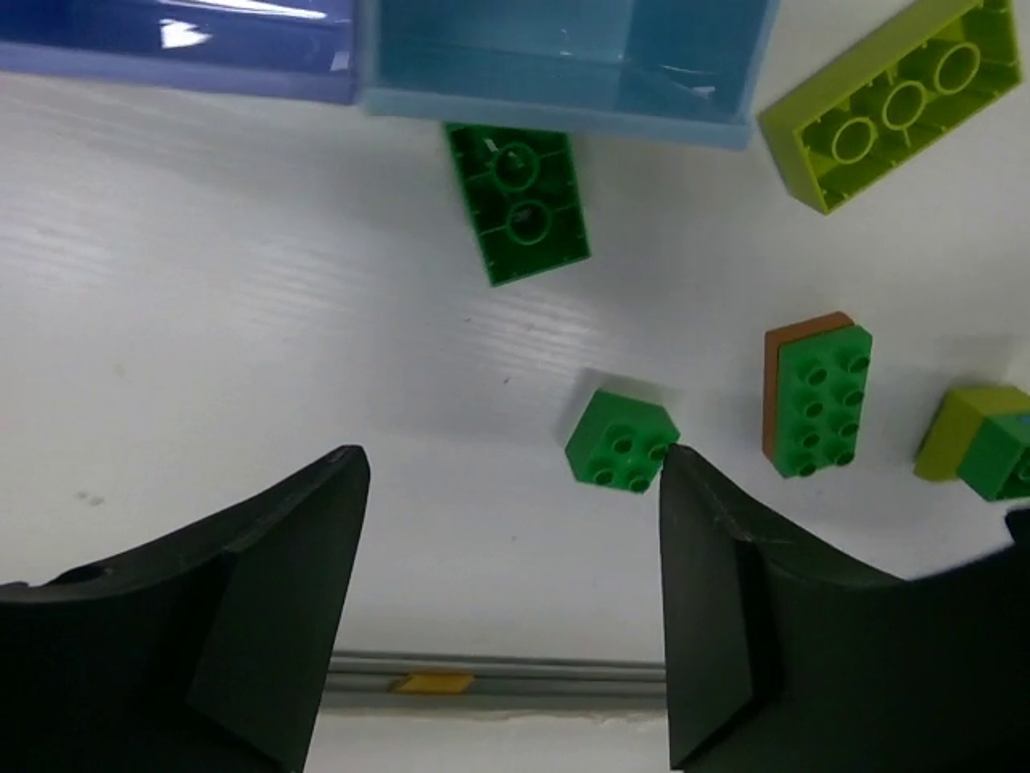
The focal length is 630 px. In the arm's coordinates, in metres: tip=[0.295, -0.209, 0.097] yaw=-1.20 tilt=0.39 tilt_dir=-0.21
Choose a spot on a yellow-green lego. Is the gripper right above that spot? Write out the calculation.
Yellow-green lego: at (963, 409)
Going straight down, the gripper lands at: (446, 318)
Gap right in the picture ≈ 0.218 m
Gap up in the picture ≈ -0.055 m
Picture right, in the arm's axes = (cos(yaw), sin(yaw)) = (cos(-1.20), sin(-1.20)) = (0.362, -0.932)
Picture up, in the arm's axes = (-sin(yaw), cos(yaw)) = (0.932, 0.362)
Move = gap right × picture right + gap up × picture up = 0.218 × (0.362, -0.932) + (-0.055) × (0.932, 0.362) = (0.028, -0.223) m
Target = tip + move = (0.295, -0.209) + (0.028, -0.223) = (0.323, -0.432) m
Length of the move = √(0.028² + (-0.223)²) = 0.225 m
Lined up (within 0.02 m)? 0.225 ≥ 0.02, so no
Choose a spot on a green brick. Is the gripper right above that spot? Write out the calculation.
Green brick: at (620, 442)
Going straight down, the gripper lands at: (446, 318)
Gap right in the picture ≈ 0.062 m
Gap up in the picture ≈ -0.051 m
Picture right, in the arm's axes = (cos(yaw), sin(yaw)) = (cos(-1.20), sin(-1.20)) = (0.362, -0.932)
Picture up, in the arm's axes = (-sin(yaw), cos(yaw)) = (0.932, 0.362)
Move = gap right × picture right + gap up × picture up = 0.062 × (0.362, -0.932) + (-0.051) × (0.932, 0.362) = (-0.025, -0.076) m
Target = tip + move = (0.295, -0.209) + (-0.025, -0.076) = (0.270, -0.285) m
Length of the move = √((-0.025)² + (-0.076)²) = 0.080 m
Lined up (within 0.02 m)? 0.080 ≥ 0.02, so no
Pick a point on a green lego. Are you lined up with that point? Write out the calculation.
Green lego: at (942, 60)
Going straight down, the gripper lands at: (446, 318)
Gap right in the picture ≈ 0.139 m
Gap up in the picture ≈ 0.080 m
Picture right, in the arm's axes = (cos(yaw), sin(yaw)) = (cos(-1.20), sin(-1.20)) = (0.362, -0.932)
Picture up, in the arm's axes = (-sin(yaw), cos(yaw)) = (0.932, 0.362)
Move = gap right × picture right + gap up × picture up = 0.139 × (0.362, -0.932) + 0.080 × (0.932, 0.362) = (0.125, -0.101) m
Target = tip + move = (0.295, -0.209) + (0.125, -0.101) = (0.420, -0.310) m
Length of the move = √(0.125² + (-0.101)²) = 0.161 m
Lined up (within 0.02 m)? 0.161 ≥ 0.02, so no
